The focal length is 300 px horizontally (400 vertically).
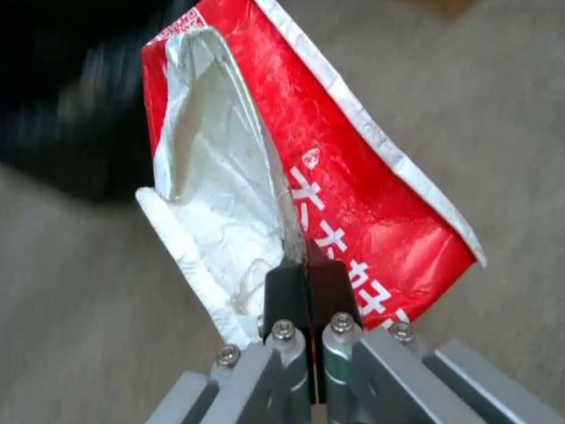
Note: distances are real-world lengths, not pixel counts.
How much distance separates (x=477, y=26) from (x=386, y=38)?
165 mm

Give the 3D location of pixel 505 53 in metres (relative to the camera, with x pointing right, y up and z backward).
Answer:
(0.376, 0.200, -0.488)

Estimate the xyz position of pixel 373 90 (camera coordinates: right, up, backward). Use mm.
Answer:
(152, 152, -489)

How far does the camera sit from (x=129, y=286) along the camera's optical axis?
359mm

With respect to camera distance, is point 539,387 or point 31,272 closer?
point 539,387

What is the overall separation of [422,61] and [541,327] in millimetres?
369

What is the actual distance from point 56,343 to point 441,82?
0.593 meters

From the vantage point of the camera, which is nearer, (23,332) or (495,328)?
(495,328)

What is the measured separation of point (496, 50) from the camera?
496 millimetres

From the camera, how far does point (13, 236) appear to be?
0.436 meters

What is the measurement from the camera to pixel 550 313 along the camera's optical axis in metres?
0.273

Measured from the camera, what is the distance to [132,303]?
0.347 meters

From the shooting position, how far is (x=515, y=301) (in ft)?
0.929

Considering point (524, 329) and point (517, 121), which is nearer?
point (524, 329)

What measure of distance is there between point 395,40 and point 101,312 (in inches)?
22.96

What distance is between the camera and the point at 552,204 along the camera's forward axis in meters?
0.330

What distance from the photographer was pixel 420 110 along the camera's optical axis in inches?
17.54

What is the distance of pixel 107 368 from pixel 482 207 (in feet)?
1.430

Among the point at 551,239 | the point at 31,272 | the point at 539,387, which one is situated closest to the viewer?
the point at 539,387

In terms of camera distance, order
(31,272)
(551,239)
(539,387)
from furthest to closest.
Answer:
(31,272)
(551,239)
(539,387)

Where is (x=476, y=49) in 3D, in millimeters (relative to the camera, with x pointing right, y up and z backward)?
(339, 213, -507)

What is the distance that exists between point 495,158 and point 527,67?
0.187m

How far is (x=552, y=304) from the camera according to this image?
27.6cm
